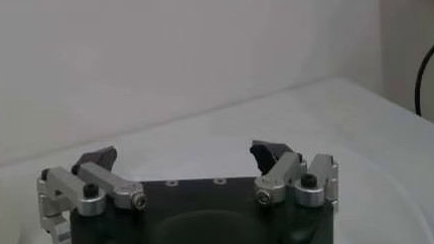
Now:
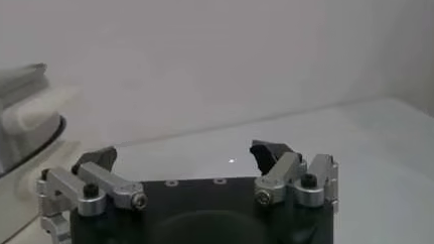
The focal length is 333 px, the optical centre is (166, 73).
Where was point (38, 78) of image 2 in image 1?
out of view
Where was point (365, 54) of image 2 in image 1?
[311, 36]
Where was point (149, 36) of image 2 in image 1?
[92, 28]
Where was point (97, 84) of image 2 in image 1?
[42, 81]
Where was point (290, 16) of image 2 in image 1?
[235, 0]
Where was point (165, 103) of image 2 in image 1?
[115, 97]
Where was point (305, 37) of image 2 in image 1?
[252, 21]
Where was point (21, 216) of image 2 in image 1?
out of view
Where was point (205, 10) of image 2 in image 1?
out of view
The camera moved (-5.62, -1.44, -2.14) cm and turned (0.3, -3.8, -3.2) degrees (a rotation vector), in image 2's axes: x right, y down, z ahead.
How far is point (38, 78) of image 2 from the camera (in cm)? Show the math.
Match in image 1: out of view, so can't triangulate
Depth by eye ~ 37.1 cm
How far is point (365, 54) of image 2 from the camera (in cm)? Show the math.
Match in image 1: (311, 36)
Lens distortion: small
Corrected for the turn = (311, 36) rotated by (-0.3, 3.8, 3.2) degrees = (340, 46)
Parallax in x = 340 - 365 = -25 px
Pixels from centre = 340 - 166 = 174 px
Depth = (focal length * move right - pixels from centre * move ahead) / parallax = (333 * (-5.62) - 174 * (-2.14)) / (-25) = (-1871.46 - (-372.36)) / (-25) = -1499.1 / (-25) = 60.0 cm
